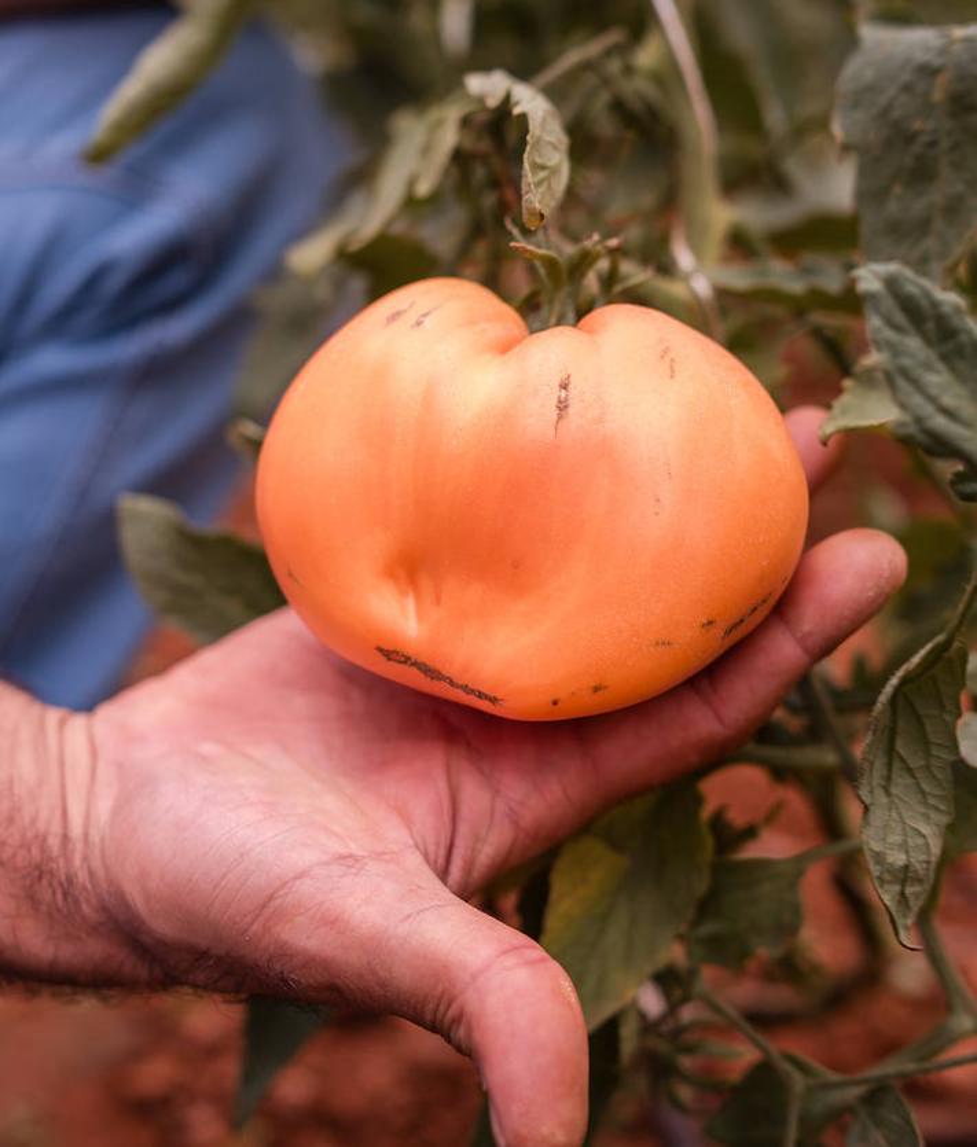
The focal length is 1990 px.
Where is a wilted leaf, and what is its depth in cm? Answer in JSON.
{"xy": [627, 894], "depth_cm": 44.3}
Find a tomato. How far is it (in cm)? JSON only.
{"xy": [529, 502], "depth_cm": 37.9}
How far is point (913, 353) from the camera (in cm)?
36.4
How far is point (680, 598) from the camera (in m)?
0.381
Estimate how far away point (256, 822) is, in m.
0.400
